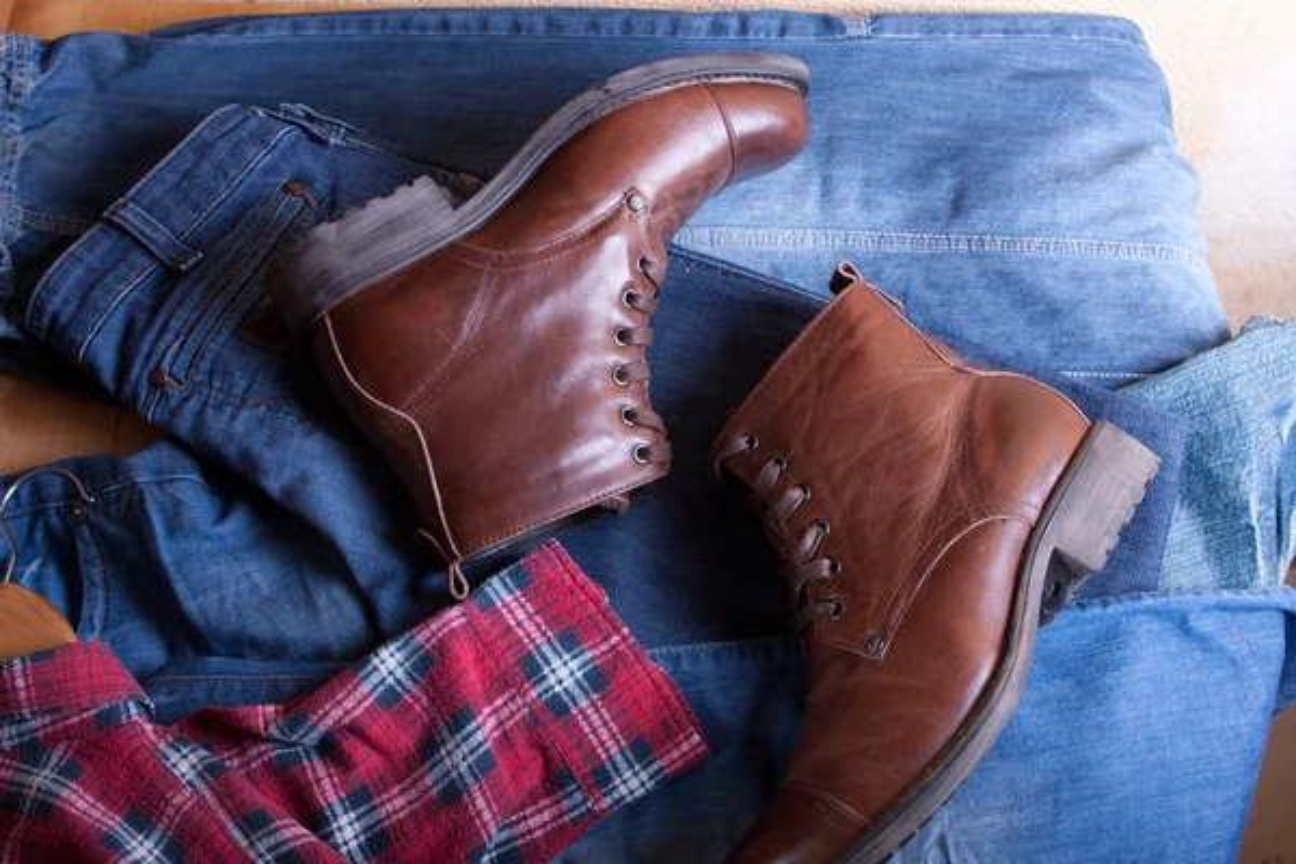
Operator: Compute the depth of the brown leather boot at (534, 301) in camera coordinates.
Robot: I'd estimate 95.9 cm.
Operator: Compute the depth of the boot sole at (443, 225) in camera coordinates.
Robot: I'd estimate 95.2 cm.
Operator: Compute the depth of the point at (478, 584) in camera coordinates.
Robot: I'd estimate 99.7 cm.
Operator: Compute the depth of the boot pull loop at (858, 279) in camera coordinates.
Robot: I'd estimate 96.1 cm.
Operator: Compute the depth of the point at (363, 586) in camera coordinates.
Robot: I'd estimate 98.7 cm.
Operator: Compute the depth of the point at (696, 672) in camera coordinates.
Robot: I'd estimate 98.5 cm.
